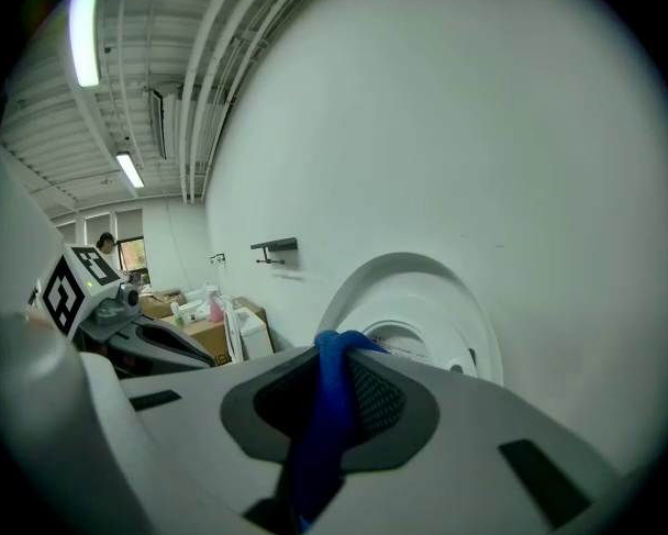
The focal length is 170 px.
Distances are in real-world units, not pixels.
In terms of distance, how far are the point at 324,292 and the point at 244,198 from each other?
99.1cm

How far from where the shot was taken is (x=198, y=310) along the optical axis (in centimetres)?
104.8

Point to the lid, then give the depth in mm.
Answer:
[425,307], 292 mm

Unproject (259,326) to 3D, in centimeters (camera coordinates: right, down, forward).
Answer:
(-34.7, 27.8, 71.6)

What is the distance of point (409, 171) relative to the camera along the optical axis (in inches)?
12.78

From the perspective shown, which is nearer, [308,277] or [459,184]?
[459,184]

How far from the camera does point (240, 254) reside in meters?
1.32

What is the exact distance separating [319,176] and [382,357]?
57.3cm

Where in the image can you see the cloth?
[329, 416]

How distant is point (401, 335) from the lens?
0.32m

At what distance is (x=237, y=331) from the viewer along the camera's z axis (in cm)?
66.4

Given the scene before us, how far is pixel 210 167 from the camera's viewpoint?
6.632ft

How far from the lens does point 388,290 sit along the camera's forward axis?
344 mm

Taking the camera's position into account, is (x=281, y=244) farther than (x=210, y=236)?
No

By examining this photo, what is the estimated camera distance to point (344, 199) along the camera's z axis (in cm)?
46.5

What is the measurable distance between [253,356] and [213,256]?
8.897ft

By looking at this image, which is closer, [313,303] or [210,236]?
[313,303]

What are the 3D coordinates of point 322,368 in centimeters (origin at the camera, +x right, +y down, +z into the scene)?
(-0.7, 5.9, 8.7)

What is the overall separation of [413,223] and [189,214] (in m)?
4.62
